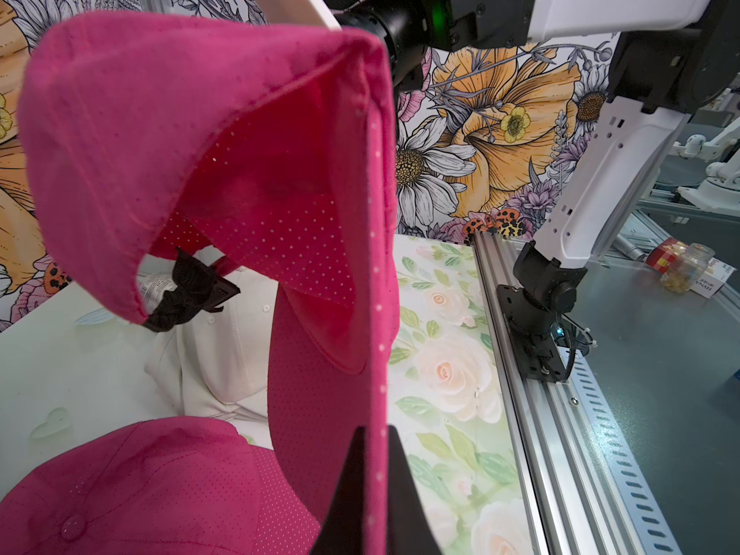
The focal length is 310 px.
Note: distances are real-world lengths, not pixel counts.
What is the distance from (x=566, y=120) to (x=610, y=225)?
339 millimetres

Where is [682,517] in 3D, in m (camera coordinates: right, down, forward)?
(0.346, 0.248, 0.342)

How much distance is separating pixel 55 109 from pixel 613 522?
0.516 meters

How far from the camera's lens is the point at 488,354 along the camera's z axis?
0.492 metres

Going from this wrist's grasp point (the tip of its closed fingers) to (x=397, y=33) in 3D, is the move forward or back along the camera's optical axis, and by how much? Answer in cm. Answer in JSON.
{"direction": "forward", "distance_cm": 12.0}

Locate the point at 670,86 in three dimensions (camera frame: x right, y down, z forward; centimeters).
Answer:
(29.2, -17.3, 28.9)

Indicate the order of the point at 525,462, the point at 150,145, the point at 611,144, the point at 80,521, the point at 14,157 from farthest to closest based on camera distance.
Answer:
the point at 14,157 > the point at 525,462 > the point at 611,144 > the point at 80,521 > the point at 150,145

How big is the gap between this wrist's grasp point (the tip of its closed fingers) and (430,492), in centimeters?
30.5

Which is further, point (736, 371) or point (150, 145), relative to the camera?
point (736, 371)

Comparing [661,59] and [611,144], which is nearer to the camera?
[661,59]

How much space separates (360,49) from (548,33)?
0.279 metres

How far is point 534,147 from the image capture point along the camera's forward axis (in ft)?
2.152

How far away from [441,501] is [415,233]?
23.08 inches

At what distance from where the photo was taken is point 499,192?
72.3 centimetres

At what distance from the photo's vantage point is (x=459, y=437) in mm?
390

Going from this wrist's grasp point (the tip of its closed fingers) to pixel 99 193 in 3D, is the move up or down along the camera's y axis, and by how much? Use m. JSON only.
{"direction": "up", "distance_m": 0.071}

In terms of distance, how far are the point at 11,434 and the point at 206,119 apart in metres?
0.492

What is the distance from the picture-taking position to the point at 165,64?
0.077m

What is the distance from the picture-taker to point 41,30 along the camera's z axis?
1.468ft

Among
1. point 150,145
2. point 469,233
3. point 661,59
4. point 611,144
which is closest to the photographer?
point 150,145

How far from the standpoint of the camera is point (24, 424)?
364 mm

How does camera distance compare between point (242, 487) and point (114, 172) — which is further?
point (242, 487)

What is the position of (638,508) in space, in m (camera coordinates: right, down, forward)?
(0.300, 0.240, 0.345)

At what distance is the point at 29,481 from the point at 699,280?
1.051 meters

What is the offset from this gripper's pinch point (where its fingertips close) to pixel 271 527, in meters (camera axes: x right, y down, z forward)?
(-0.091, 0.163, 0.193)

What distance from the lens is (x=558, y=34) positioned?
0.253 metres

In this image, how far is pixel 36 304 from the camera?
0.505m
